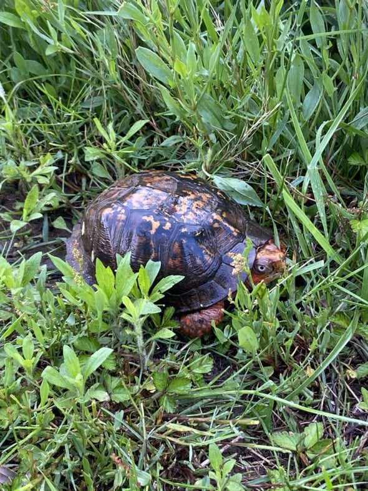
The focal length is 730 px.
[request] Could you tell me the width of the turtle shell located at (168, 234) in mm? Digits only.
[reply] 94
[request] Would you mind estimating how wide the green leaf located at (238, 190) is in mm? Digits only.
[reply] 16
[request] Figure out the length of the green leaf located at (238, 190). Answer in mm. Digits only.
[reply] 43
